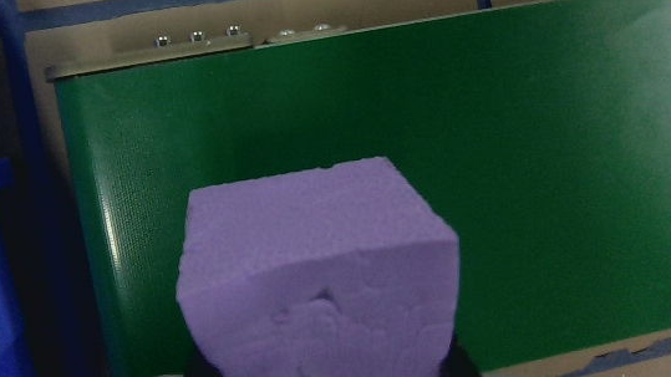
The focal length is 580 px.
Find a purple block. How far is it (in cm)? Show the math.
Pixel: (316, 307)
Opposite edges: (177, 297), (457, 297)
Span in the image = 457 - 177 = 280 px
Real span ~ 6.4 cm
Depth = focal length * real span / span in the image = 580 * 6.4 / 280 = 13.3 cm
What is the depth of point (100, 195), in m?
0.204
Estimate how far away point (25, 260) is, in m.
0.273
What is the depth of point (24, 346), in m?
0.264
